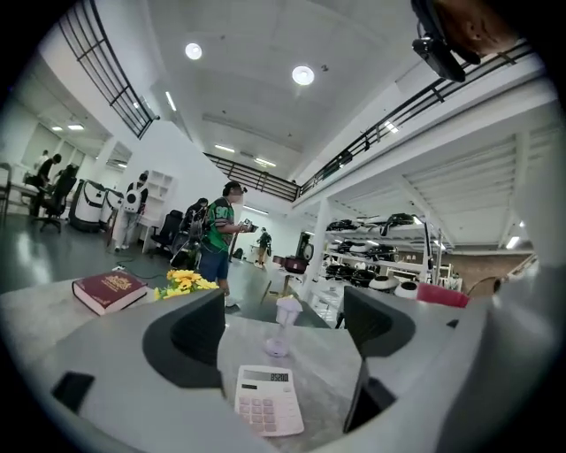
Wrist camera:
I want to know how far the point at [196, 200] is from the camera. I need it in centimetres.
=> 310 cm
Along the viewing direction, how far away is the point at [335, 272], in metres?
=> 2.27 m
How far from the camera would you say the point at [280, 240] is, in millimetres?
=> 5756 mm
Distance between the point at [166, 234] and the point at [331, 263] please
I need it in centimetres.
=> 394 cm
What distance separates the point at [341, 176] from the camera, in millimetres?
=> 2603 mm
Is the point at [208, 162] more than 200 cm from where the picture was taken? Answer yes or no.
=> yes
